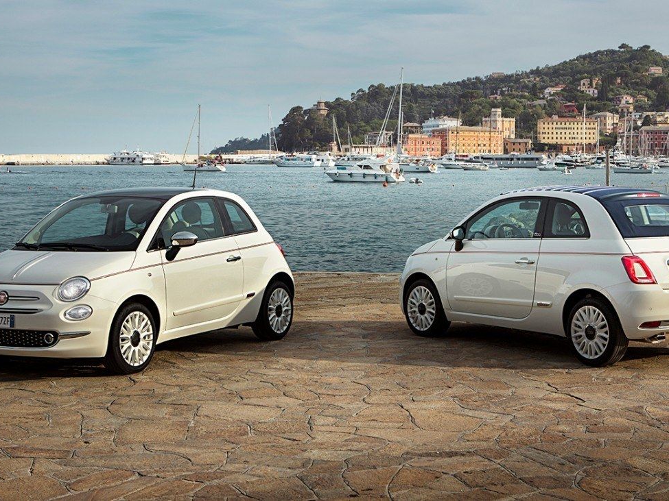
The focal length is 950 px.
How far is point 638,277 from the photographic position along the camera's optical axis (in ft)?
26.7

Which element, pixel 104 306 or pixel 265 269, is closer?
pixel 104 306

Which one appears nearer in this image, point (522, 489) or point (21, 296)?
point (522, 489)

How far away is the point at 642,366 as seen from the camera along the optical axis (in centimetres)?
866

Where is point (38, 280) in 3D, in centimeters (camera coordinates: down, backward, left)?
(25, -800, 248)

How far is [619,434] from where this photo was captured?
20.7 ft

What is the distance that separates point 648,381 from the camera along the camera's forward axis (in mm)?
7983

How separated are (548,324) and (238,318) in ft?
10.3

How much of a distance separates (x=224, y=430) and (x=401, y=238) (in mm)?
45236

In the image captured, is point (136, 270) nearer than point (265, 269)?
Yes

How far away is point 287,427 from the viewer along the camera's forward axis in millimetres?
6568

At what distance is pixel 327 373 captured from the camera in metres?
8.40

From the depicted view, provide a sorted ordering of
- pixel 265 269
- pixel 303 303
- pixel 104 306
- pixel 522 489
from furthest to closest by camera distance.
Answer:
pixel 303 303, pixel 265 269, pixel 104 306, pixel 522 489

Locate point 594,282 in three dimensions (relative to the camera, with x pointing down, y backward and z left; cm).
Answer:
(29, -836, -230)

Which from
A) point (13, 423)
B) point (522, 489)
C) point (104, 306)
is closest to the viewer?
point (522, 489)

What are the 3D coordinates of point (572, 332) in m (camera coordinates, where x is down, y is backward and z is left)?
(0.75, -8.64, -2.18)

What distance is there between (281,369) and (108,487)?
342 cm

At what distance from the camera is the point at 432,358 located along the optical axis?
9.13 metres

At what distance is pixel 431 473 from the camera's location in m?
5.47

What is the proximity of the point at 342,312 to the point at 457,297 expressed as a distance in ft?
9.48

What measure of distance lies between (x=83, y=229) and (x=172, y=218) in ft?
3.18

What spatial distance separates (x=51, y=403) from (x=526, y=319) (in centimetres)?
442

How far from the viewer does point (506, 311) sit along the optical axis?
9303mm
